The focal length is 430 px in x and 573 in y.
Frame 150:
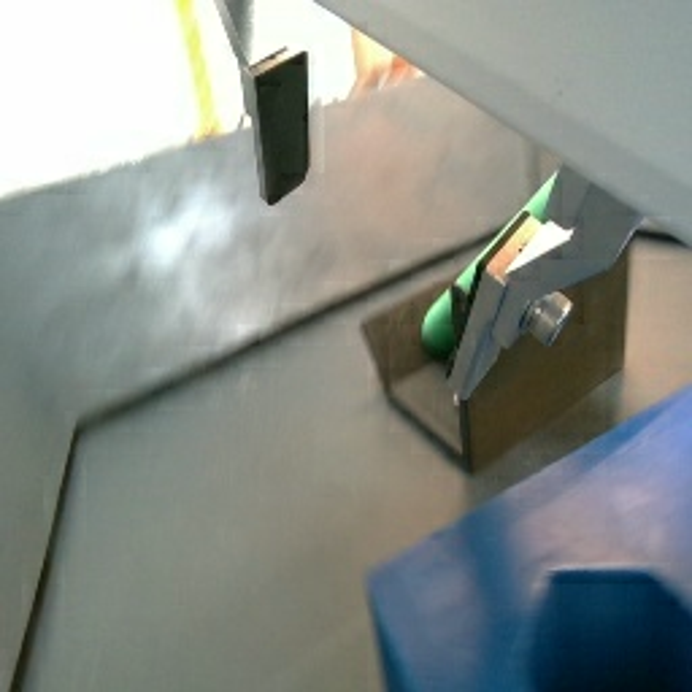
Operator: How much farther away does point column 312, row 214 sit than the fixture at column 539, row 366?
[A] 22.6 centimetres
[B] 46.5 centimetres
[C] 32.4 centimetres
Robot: [A] 22.6 centimetres
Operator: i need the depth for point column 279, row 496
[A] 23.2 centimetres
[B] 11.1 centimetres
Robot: [A] 23.2 centimetres
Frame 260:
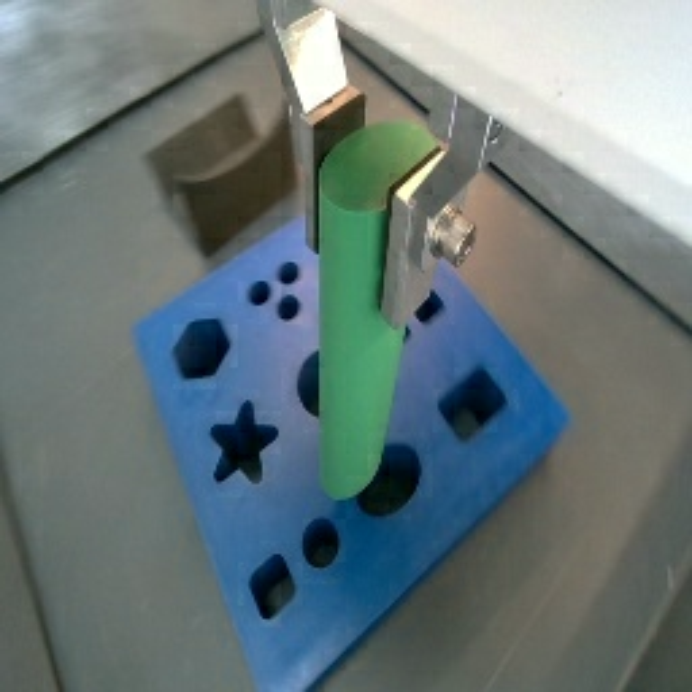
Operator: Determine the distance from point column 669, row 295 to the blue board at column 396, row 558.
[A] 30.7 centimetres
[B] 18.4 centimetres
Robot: [A] 30.7 centimetres
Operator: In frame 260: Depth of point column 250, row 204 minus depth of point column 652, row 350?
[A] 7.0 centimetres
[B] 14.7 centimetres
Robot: [A] 7.0 centimetres
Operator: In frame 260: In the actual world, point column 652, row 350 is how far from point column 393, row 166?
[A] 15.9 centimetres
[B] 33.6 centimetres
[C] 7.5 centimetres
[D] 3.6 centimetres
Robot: [B] 33.6 centimetres
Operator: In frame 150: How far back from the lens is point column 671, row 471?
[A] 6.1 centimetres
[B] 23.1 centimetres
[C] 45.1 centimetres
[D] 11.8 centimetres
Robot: [D] 11.8 centimetres
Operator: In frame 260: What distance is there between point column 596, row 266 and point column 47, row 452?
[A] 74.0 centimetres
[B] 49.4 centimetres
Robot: [B] 49.4 centimetres
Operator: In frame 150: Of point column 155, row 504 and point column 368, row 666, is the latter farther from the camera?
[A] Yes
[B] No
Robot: [B] No
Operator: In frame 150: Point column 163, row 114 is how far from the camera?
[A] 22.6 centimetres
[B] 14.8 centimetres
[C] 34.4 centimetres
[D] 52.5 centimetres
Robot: [D] 52.5 centimetres
